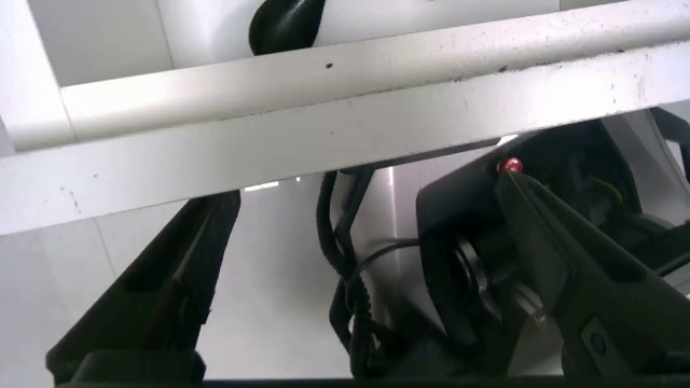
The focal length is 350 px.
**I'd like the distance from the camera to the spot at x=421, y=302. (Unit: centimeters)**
Approximately 43.7 centimeters.

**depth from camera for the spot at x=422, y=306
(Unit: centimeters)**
Roughly 43.8 centimeters from the viewpoint.

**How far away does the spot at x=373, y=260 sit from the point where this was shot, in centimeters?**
Maybe 41.8 centimeters.

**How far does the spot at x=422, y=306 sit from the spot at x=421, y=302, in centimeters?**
Estimated: 0.6 centimeters.

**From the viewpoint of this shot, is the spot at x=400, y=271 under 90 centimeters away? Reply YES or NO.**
YES

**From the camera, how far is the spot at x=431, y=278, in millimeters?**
Estimated at 439 millimeters.

